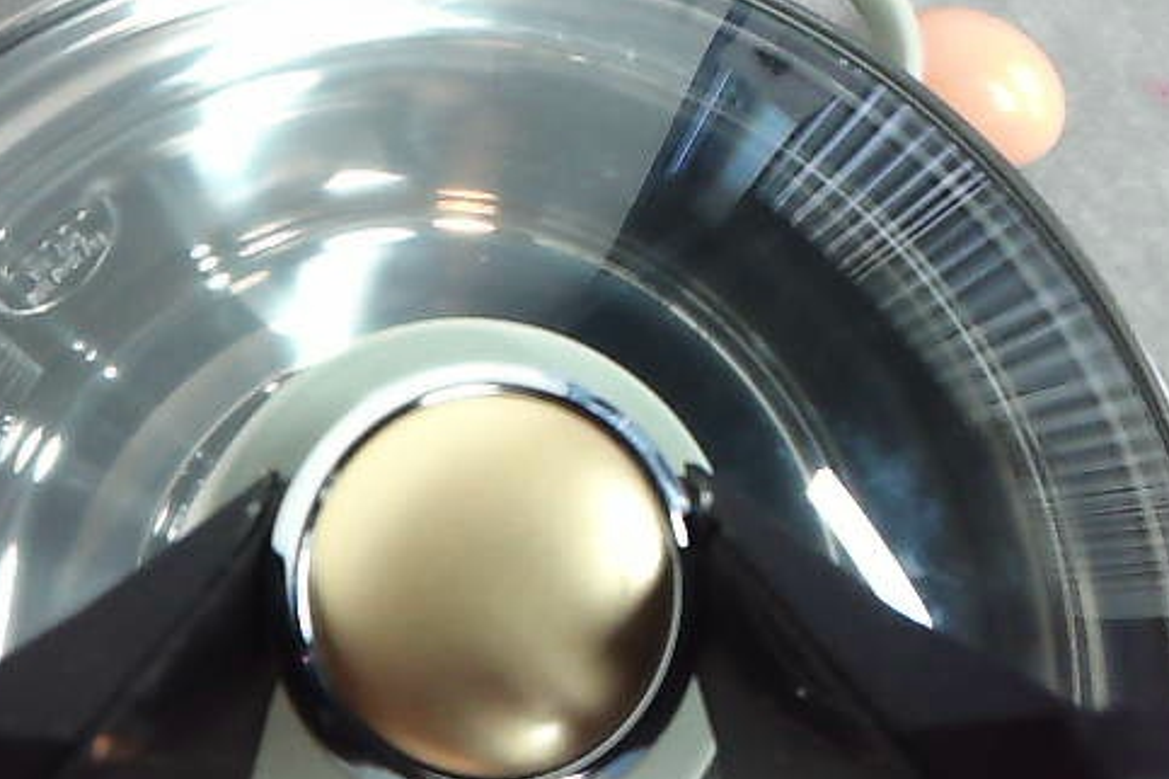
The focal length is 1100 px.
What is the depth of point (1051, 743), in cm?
7.2
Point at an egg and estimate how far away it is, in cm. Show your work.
Pixel: (993, 81)
Opposite edges: (923, 11), (1061, 136)
Apparent span = √((1061 - 923)² + (136 - 11)²) = 186 px
Real span ≈ 5.6 cm
Distance from the camera = focal length × real span / apparent span = 1100 × 5.6 / 186 = 33.1 cm
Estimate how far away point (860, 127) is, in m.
0.198
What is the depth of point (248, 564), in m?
0.110
